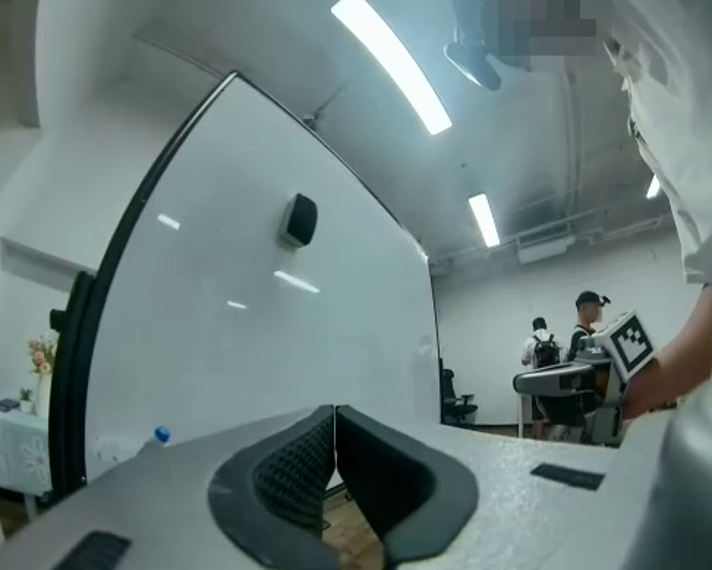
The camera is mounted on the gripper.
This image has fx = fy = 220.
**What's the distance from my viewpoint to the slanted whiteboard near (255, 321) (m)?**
It's about 0.33 meters away.

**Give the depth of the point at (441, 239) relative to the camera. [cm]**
The camera is 394 centimeters from the point at (441, 239).

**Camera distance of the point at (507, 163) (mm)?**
The camera is 2460 millimeters from the point at (507, 163).

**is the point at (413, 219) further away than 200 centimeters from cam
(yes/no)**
Yes.

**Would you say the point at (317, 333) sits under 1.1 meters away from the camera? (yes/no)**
Yes.

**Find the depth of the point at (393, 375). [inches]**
About 27 inches.

